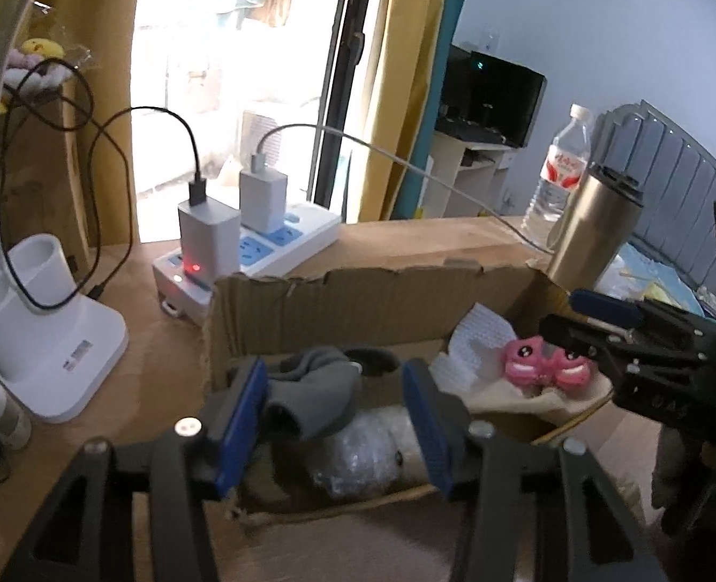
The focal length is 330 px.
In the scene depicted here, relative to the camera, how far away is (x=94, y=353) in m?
0.165

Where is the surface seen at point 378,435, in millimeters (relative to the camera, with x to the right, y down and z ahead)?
(11, 69, 146)

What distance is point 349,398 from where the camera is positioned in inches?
5.30

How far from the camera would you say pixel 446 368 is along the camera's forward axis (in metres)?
0.225

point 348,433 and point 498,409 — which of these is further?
point 498,409

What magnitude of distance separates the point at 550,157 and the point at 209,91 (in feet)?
5.091

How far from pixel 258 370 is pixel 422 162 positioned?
110.1cm

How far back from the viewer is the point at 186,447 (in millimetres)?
65

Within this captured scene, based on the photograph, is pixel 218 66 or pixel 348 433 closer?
pixel 348 433

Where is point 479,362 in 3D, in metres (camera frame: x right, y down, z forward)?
(0.095, 0.055, 0.238)

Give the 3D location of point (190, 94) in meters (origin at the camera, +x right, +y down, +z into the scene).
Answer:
(-0.820, -0.989, 1.275)

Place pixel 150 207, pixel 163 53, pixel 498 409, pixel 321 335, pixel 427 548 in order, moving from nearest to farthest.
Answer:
pixel 427 548 → pixel 498 409 → pixel 321 335 → pixel 163 53 → pixel 150 207

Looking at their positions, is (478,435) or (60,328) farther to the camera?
(60,328)

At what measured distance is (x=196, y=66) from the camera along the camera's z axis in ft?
3.814

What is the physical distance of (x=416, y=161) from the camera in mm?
1037

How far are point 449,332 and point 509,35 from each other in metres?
2.075

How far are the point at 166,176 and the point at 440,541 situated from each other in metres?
2.171

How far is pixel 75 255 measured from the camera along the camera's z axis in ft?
0.682

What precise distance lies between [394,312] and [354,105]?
1.032 m

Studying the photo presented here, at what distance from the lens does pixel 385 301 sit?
0.704ft

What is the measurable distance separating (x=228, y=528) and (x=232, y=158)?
206.6cm

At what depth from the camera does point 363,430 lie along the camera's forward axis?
0.473 ft

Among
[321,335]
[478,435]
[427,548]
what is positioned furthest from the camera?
[321,335]
